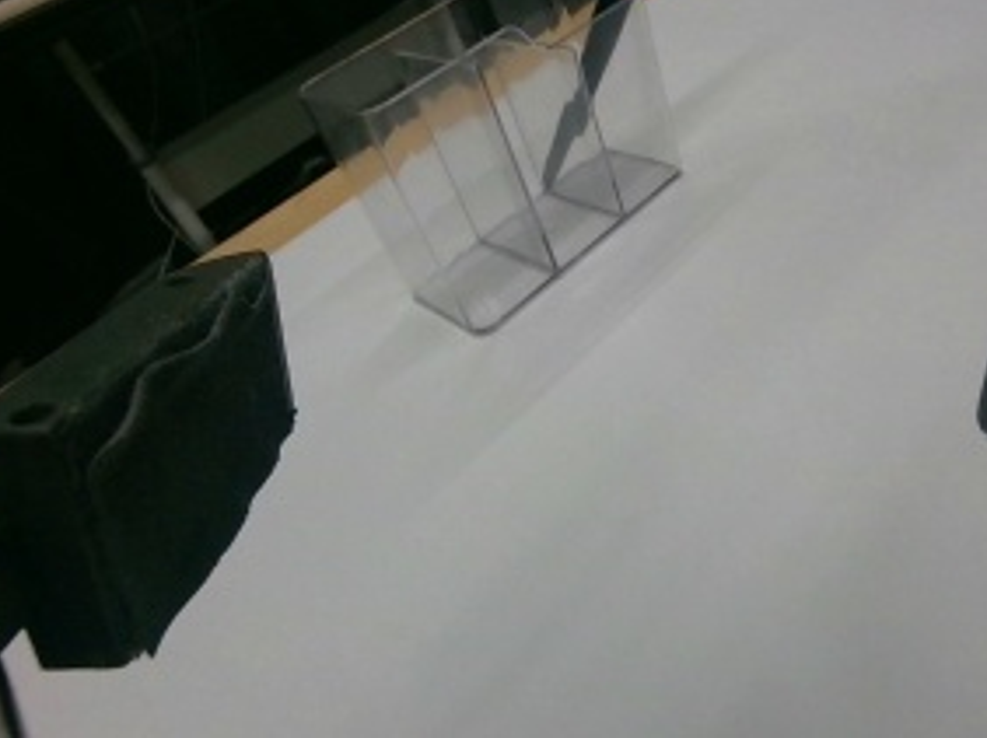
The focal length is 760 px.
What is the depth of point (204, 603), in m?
0.241
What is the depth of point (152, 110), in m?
1.552
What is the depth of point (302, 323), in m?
0.353
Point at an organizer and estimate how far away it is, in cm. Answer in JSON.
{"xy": [502, 159], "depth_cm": 28.0}
